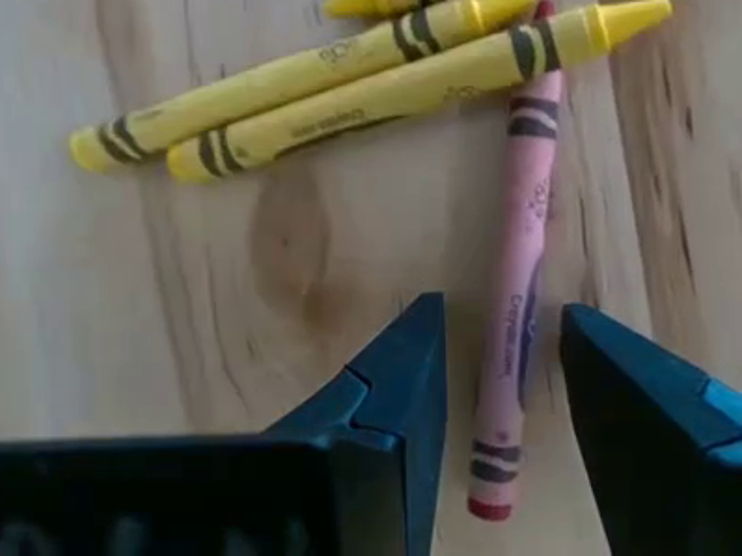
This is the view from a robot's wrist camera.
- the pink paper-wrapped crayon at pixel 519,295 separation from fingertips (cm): 0.5
